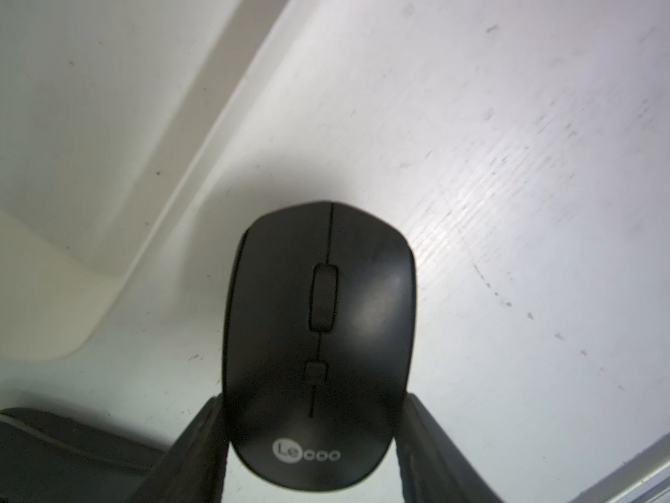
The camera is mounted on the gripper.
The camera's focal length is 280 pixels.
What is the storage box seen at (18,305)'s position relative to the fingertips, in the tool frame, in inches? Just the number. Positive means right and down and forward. (-5.3, -0.4, 1.5)
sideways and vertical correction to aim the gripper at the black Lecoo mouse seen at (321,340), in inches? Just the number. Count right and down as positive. (0.0, -1.0)
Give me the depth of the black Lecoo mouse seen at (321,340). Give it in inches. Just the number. 3.4
